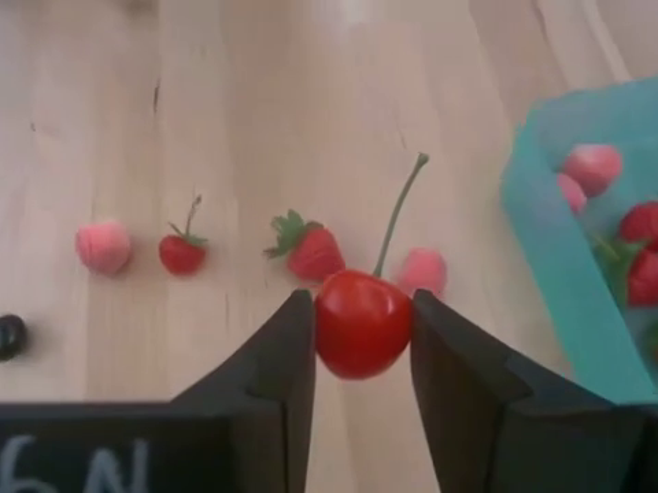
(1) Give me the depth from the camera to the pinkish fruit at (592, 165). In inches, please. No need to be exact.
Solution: 10
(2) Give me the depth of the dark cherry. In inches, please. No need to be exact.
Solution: 10
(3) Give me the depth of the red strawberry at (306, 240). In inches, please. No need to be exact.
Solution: 10
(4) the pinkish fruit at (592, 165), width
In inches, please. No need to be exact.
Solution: 1
